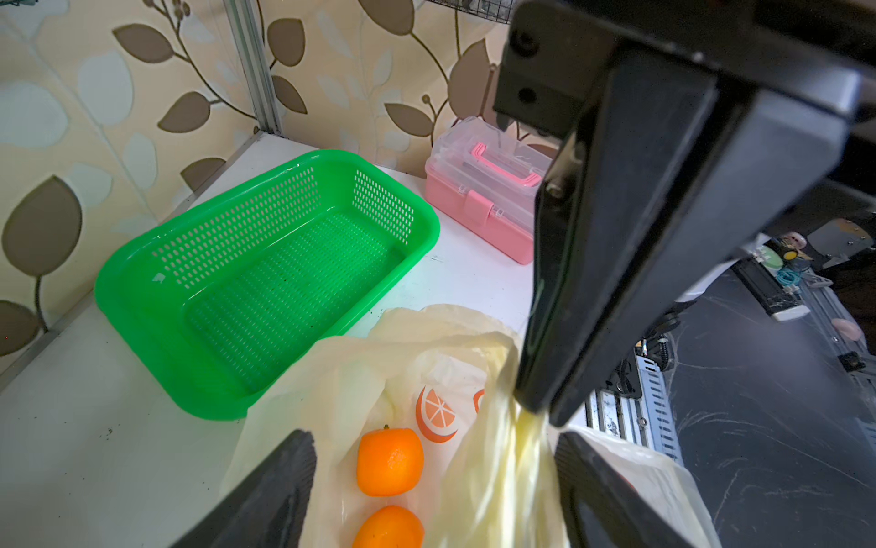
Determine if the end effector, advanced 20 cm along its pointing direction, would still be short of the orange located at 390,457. no
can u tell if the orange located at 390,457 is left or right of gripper Pretty sure it's left.
